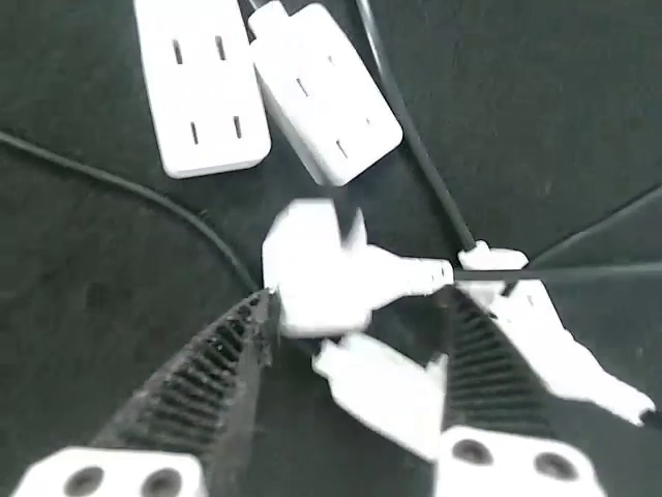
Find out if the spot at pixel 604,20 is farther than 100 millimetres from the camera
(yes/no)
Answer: Yes
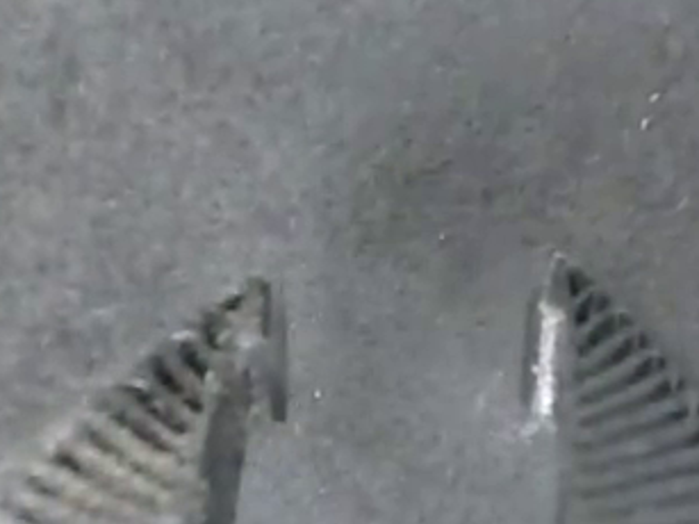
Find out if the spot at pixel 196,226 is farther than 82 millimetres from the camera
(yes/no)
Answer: Yes
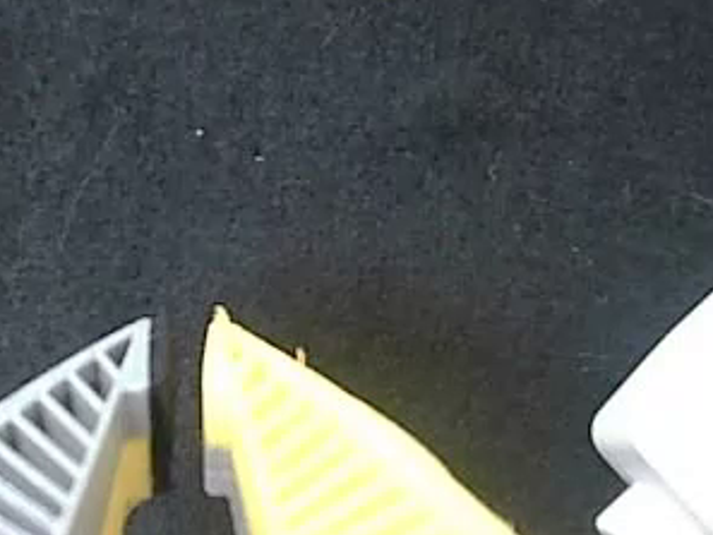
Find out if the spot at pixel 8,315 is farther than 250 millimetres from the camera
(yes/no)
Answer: No
